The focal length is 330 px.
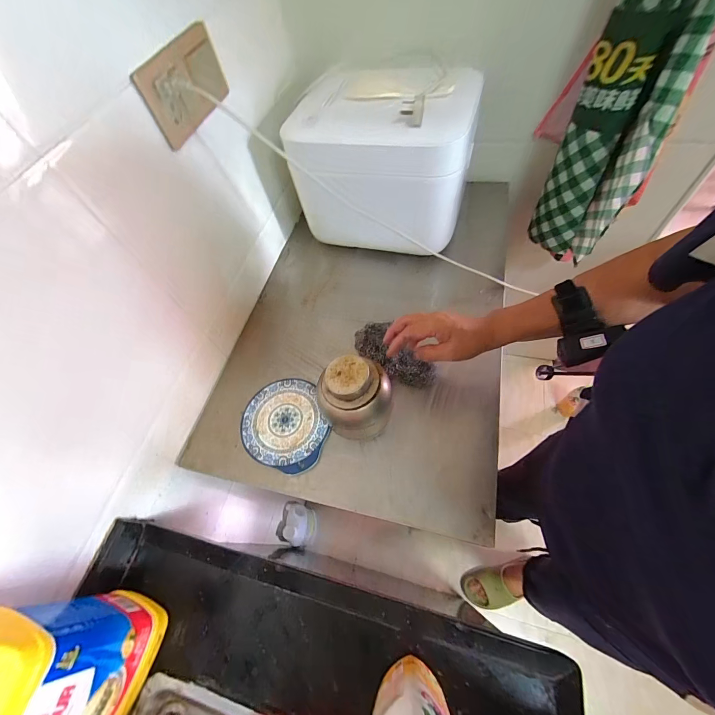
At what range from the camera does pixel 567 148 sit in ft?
2.180

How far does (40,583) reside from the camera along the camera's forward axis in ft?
1.245

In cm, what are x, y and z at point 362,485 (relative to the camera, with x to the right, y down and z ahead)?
(0.8, 19.4, 50.2)

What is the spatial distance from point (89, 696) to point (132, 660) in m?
0.050

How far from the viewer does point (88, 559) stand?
1.403ft

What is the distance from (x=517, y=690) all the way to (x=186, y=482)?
0.558 meters

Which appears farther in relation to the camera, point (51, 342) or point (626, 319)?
point (51, 342)

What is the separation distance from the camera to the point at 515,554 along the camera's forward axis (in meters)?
1.075

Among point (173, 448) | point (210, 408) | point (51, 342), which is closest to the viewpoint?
point (51, 342)

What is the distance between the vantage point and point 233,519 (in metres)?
0.779

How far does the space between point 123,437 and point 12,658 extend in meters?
0.249

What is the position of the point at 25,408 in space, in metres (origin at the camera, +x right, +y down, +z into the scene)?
(-0.402, 0.062, 0.402)

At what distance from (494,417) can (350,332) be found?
296 millimetres

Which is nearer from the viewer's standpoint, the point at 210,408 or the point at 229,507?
the point at 210,408

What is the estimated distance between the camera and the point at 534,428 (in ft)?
4.337

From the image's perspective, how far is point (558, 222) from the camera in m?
0.743

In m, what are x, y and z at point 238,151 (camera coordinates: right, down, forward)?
(-0.210, -0.365, 0.588)

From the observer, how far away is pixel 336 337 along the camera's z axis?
2.105 feet

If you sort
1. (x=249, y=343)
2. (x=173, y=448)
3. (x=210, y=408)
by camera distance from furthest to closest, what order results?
(x=249, y=343), (x=210, y=408), (x=173, y=448)

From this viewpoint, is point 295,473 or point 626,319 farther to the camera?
point 295,473

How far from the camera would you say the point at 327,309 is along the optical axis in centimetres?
68.0

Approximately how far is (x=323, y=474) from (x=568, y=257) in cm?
84.1

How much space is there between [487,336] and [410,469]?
236mm
